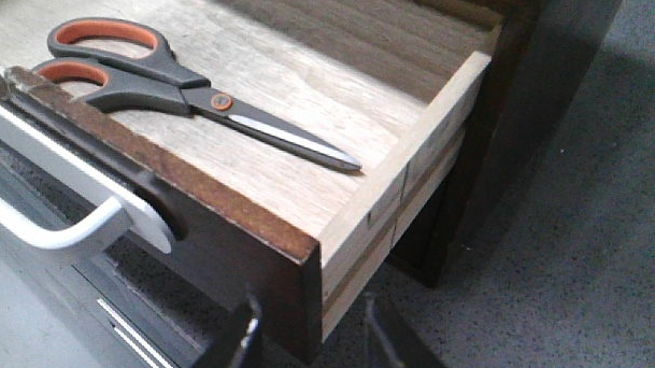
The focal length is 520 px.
> Along the direction of approach, how far does the drawer located at x=237, y=220 lie ahead of the tips, in inches?
1.7 inches or so.
> What would it take, sideways and vertically, for the arm to point at the scissors located at x=183, y=83, in inches?
I'd say 2.6 inches to the left and 1.1 inches up.
> From the gripper's perspective, how far above or below its aim is the drawer located at x=237, y=220, in inches?
You need 0.4 inches up.
> In this wrist-cam shot, is the drawer located at x=237, y=220 on the left or the right side of the fingers?
Hmm, left.
> Along the tool's pointing axis, how far past the tip is the white bar handle located at x=48, y=238, in inches?
2.6 inches from the fingertips.
> I need the approach-axis distance from the fingertips to the scissors located at x=183, y=83. In inches, please.
Estimated 7.2 inches.
> How far to the left or right of where the gripper is pointing is the white bar handle located at x=48, y=238, in inches?
About 3.5 inches to the left.
